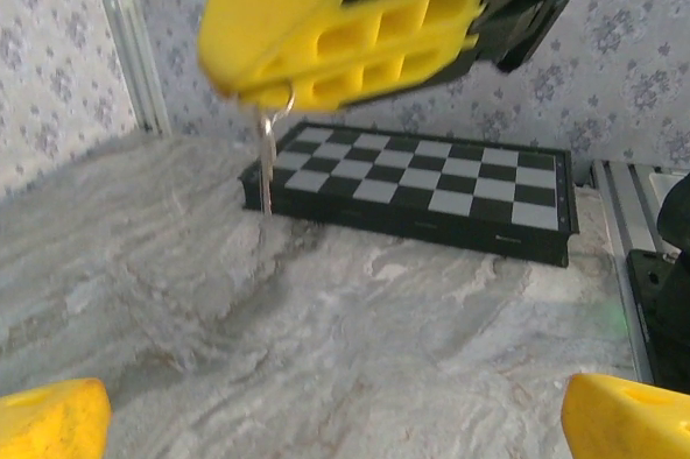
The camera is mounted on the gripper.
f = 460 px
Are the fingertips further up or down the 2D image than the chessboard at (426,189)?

down

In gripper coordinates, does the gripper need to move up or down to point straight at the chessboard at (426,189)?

down

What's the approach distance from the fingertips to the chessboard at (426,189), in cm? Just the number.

38.5

